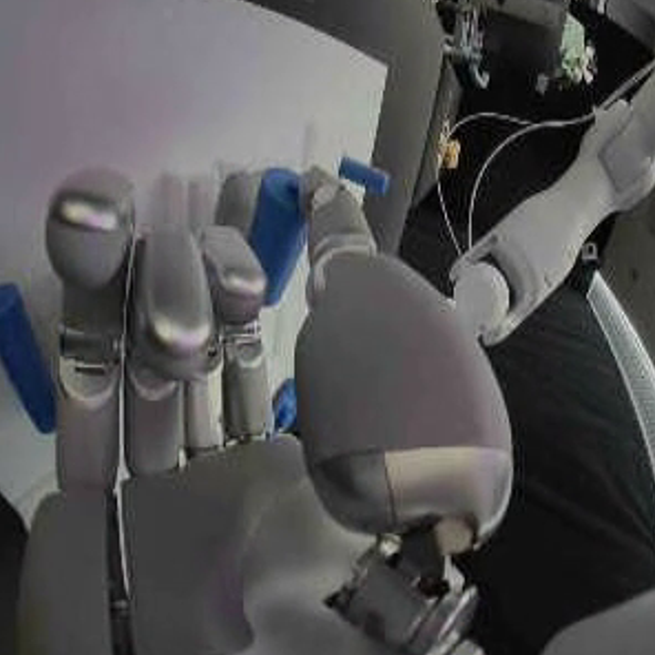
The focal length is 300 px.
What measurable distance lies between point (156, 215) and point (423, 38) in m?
0.494

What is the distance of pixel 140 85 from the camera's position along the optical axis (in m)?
0.080

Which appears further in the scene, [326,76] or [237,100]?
[326,76]

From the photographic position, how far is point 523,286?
0.381 meters

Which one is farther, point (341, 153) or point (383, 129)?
point (383, 129)

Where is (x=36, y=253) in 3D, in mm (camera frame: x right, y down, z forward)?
(-99, -17, 69)

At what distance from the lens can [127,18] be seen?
6.3 centimetres

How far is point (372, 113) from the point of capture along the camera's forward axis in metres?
0.292

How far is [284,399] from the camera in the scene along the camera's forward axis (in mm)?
338

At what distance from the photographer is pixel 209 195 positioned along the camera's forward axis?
13.6 centimetres

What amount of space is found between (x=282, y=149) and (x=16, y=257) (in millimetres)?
154

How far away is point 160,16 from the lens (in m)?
0.073

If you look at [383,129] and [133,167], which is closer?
[133,167]

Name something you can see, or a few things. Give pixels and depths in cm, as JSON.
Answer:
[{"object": "cylinder", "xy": [21, 357], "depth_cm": 6.5}]

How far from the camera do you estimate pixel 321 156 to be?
0.222 m

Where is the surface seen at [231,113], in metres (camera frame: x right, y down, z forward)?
(-0.045, -0.084, 0.126)

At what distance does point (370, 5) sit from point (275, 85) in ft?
0.507

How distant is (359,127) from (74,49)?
0.263 metres
